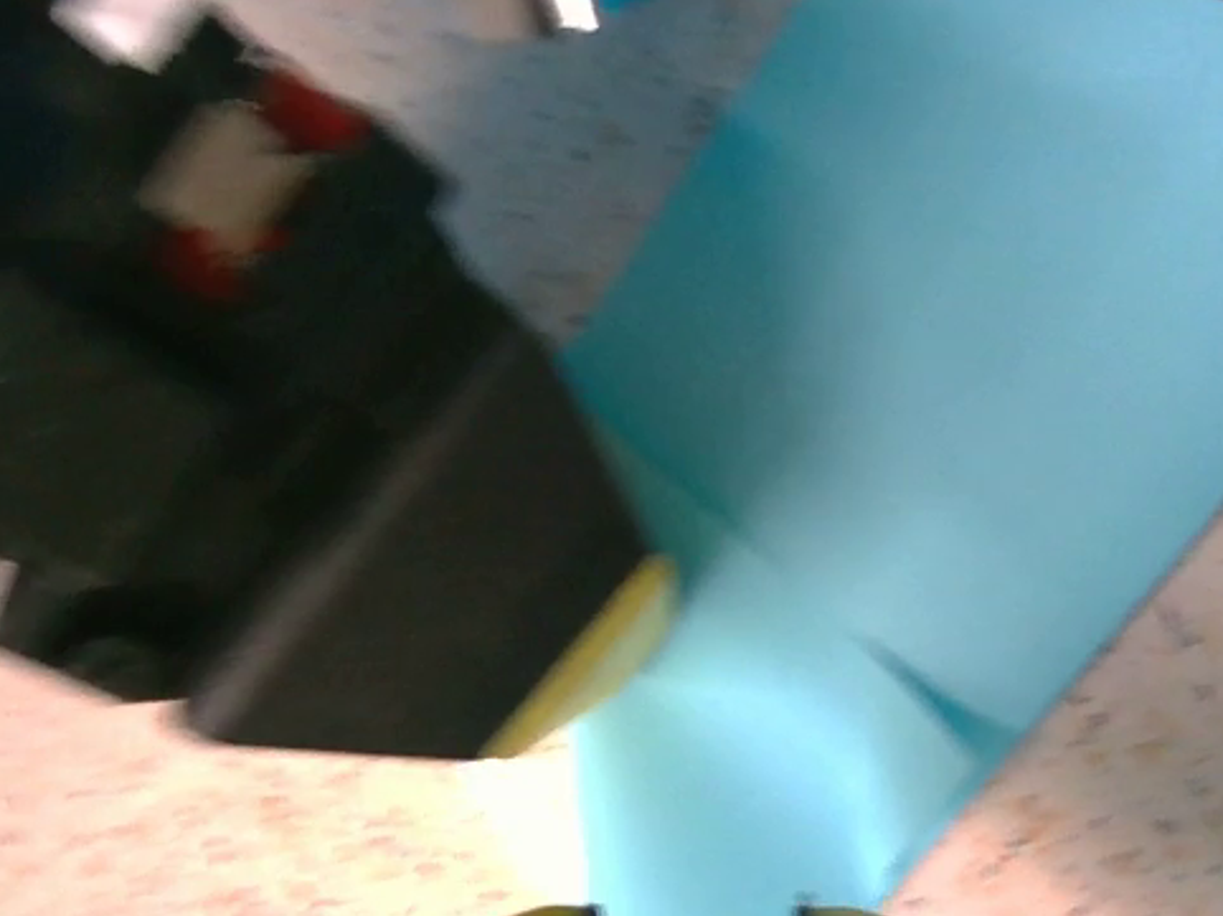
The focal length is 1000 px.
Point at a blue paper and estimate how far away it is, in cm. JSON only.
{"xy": [1026, 244], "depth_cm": 14.5}
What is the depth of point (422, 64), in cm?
18.9
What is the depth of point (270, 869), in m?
0.195
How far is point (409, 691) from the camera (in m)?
0.117
